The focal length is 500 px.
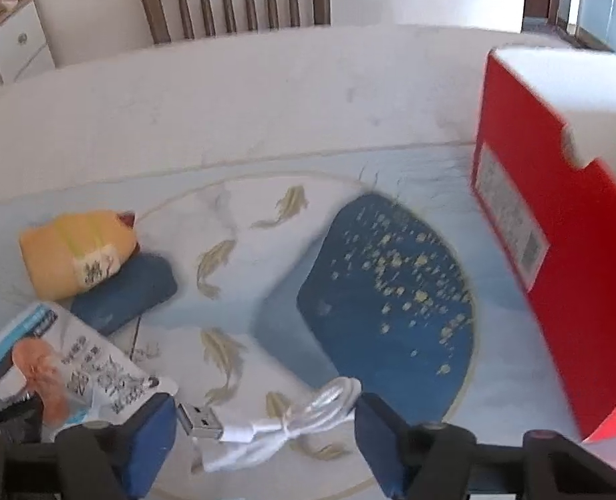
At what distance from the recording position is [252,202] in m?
0.353

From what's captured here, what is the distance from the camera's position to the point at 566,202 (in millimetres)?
221

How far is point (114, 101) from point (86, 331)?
0.323m

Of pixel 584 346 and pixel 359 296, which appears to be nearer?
pixel 584 346

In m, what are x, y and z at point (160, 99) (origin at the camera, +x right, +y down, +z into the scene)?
(-0.151, -0.159, 0.486)

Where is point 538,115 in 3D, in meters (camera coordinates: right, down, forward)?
(0.122, -0.072, 0.236)

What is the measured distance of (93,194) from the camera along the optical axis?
0.375 m

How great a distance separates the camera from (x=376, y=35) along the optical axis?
1.883 ft

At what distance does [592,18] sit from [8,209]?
3.141 m

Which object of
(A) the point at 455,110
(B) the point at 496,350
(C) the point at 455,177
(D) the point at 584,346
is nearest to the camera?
(D) the point at 584,346

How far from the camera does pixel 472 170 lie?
1.125ft

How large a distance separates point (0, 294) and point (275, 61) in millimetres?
377

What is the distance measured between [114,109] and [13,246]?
0.206m

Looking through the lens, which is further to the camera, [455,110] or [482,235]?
[455,110]

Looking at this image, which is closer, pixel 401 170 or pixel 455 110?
pixel 401 170

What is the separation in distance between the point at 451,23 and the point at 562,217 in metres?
1.192

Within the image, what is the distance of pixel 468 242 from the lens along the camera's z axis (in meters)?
0.314

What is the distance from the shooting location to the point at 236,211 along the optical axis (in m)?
0.347

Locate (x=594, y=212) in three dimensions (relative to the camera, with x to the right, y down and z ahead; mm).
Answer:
(129, -19, 197)

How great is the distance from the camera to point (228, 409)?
0.780 ft

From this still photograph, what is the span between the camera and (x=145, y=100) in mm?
488

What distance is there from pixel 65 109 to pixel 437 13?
1048 millimetres

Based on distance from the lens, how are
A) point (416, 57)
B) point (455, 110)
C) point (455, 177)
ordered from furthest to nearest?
1. point (416, 57)
2. point (455, 110)
3. point (455, 177)
